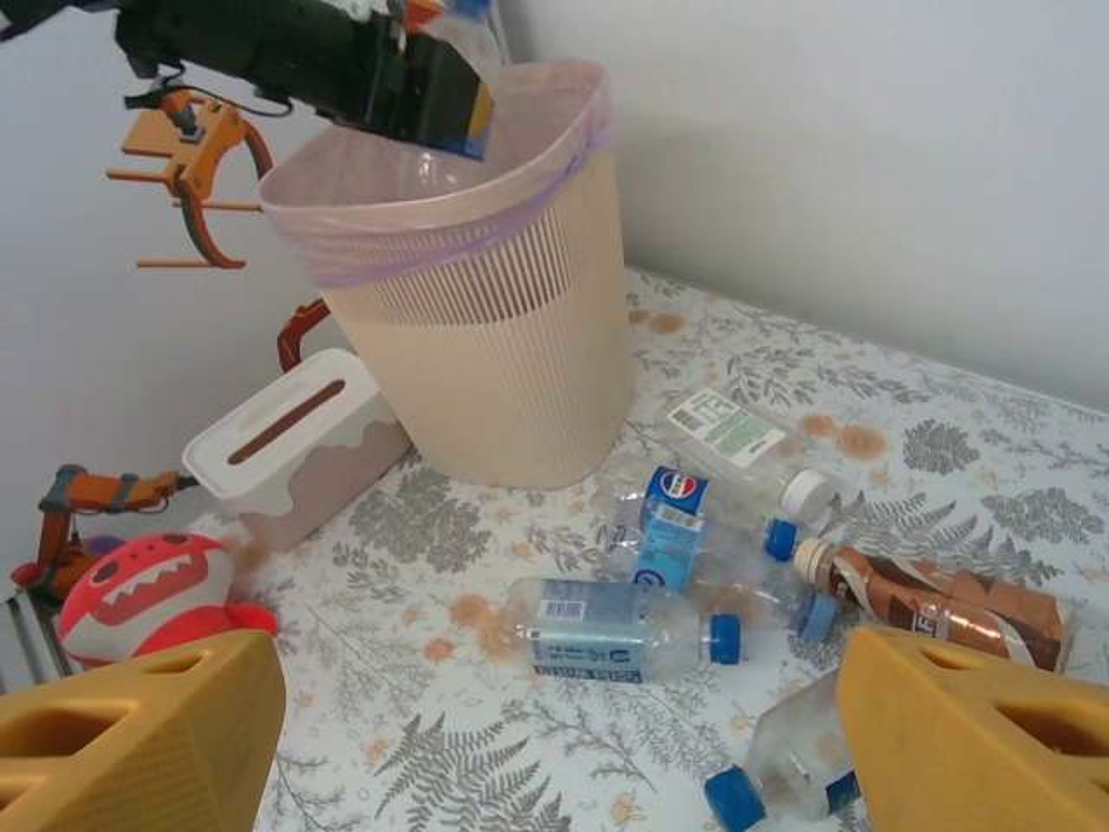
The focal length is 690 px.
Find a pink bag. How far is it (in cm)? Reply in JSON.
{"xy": [434, 208], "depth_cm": 41.2}
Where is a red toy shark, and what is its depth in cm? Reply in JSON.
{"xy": [148, 590], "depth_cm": 52.7}
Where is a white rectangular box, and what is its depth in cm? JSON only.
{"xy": [286, 442], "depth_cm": 62.2}
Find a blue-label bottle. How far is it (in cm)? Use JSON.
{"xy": [616, 628], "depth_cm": 45.3}
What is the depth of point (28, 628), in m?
0.647
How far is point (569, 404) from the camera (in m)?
0.565
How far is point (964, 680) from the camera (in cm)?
7.5
